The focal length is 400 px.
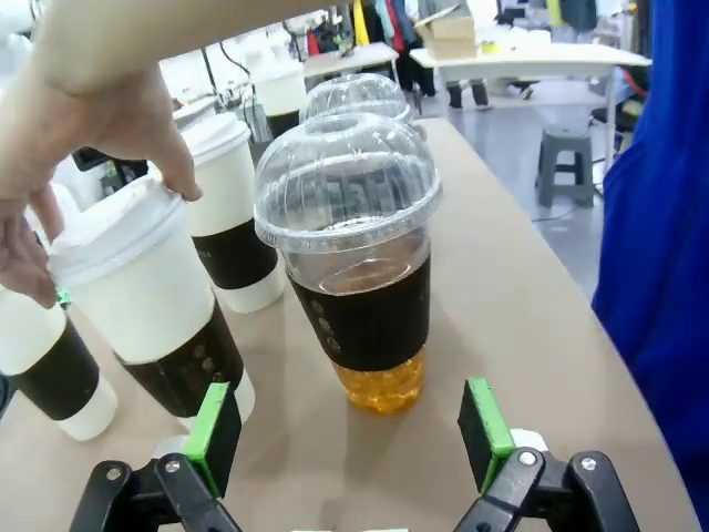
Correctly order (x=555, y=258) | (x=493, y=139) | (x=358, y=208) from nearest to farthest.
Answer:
(x=358, y=208) → (x=555, y=258) → (x=493, y=139)

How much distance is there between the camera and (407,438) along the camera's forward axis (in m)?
0.235

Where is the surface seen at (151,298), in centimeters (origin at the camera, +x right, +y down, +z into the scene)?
(-10.2, 1.1, 18.3)

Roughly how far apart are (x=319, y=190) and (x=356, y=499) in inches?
6.71

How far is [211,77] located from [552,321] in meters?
2.561

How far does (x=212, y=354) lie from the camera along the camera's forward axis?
225 millimetres

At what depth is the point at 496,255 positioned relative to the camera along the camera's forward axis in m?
0.368

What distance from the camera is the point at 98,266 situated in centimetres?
15.8

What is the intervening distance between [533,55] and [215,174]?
5.623ft

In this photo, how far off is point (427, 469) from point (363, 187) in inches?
6.44

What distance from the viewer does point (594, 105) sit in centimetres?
356.4

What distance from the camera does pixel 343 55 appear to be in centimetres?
239.5

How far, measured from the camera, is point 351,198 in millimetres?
156

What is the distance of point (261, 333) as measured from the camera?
13.48 inches

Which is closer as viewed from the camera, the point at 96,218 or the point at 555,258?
the point at 96,218

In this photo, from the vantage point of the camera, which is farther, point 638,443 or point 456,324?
point 456,324

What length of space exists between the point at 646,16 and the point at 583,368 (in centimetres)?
453.5

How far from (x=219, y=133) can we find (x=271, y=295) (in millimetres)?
158

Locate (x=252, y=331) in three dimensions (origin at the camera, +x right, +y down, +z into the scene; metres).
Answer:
(-0.091, 0.048, 0.347)

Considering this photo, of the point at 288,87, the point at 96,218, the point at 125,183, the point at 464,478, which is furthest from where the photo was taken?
the point at 125,183

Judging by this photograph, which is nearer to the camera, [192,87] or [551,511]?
[551,511]

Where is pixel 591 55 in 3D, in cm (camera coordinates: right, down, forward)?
(112.4, -105.4, 147.1)

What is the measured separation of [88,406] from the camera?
10.23 inches
